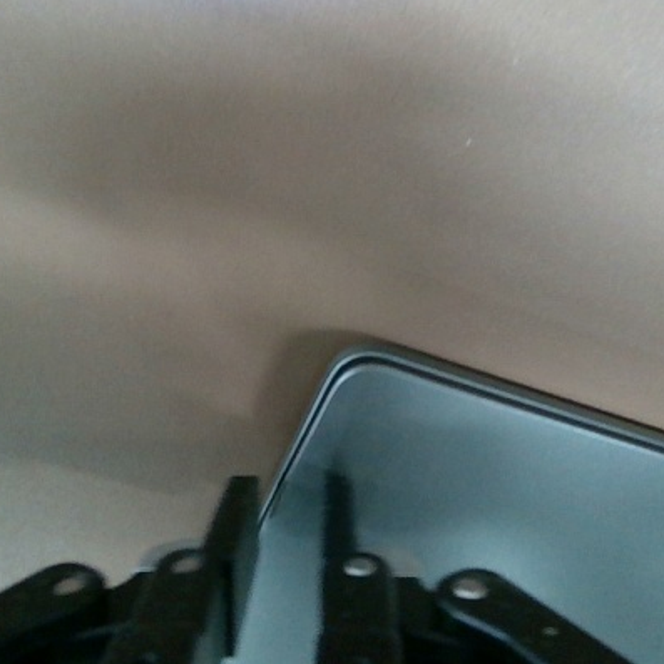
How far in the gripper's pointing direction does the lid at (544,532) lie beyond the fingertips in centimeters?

around 1.7cm

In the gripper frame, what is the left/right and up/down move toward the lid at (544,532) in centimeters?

right 7.0cm, then down 1.3cm

